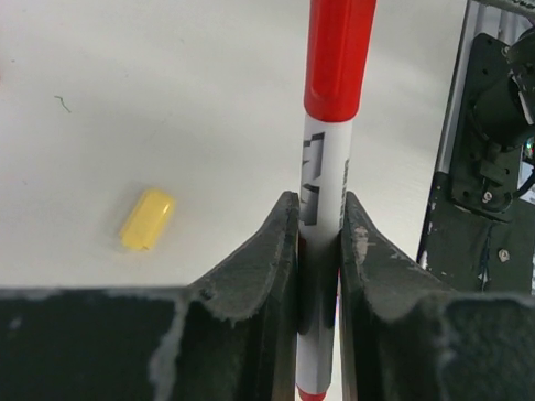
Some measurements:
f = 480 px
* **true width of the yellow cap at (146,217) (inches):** 1.0
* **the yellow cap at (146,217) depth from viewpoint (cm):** 33.0
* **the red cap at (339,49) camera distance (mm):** 85
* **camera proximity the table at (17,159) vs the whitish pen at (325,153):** whitish pen
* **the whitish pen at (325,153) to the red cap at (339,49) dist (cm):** 2.3
